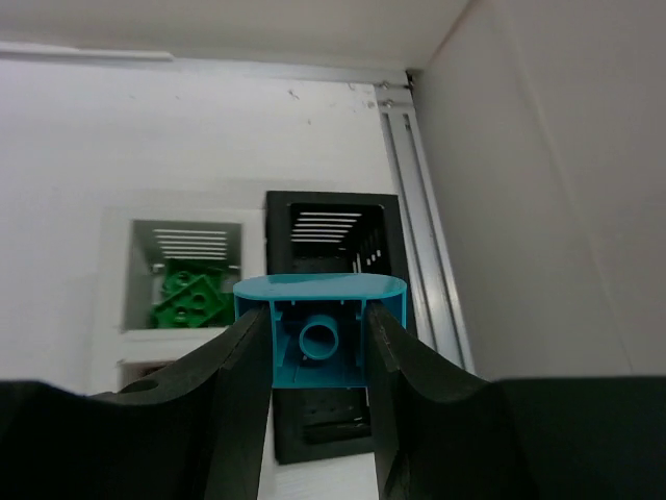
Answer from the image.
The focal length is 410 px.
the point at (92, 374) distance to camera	0.24 m.
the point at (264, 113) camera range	0.48 m.
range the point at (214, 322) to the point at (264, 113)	0.26 m.
